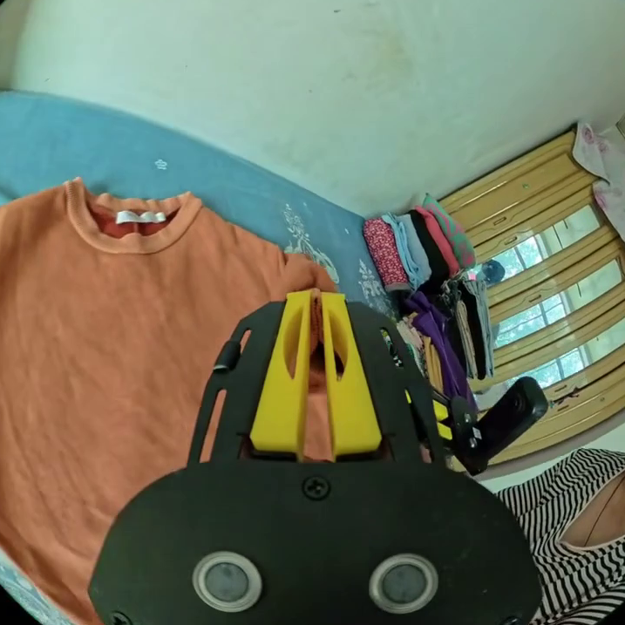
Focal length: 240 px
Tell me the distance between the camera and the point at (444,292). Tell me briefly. Estimated at 41.9 inches.
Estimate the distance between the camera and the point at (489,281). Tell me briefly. About 50.7 inches from the camera.
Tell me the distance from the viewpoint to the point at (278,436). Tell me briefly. It's roughly 2.6 inches from the lens.
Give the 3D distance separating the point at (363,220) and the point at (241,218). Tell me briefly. Best guess: 37.9 inches.
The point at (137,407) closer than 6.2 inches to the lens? no
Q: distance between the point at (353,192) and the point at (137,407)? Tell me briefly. Around 42.7 inches, point to point.
